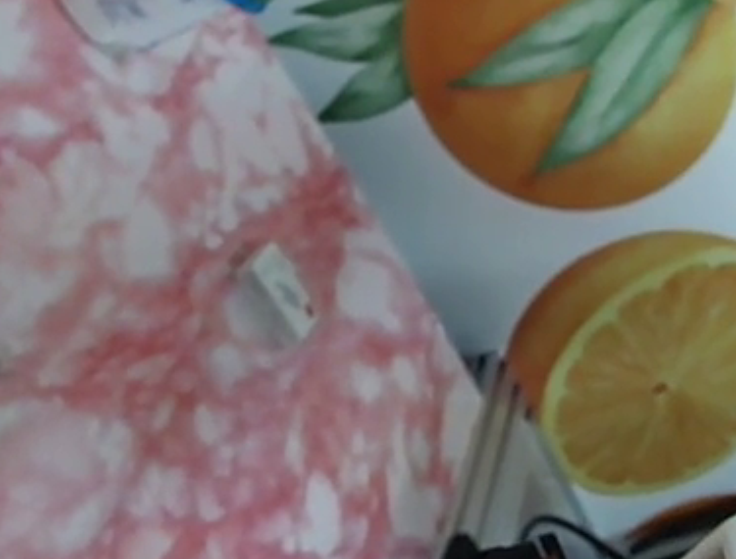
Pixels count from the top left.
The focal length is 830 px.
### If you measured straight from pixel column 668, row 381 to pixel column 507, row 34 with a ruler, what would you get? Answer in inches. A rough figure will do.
Around 13 in

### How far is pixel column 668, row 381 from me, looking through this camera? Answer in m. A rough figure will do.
Around 0.72 m

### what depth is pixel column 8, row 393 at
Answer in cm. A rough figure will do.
Around 32 cm

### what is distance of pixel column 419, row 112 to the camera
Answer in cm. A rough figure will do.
Around 66 cm

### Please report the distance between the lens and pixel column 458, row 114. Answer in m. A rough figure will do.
Around 0.65 m

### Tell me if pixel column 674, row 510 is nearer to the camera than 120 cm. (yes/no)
Yes

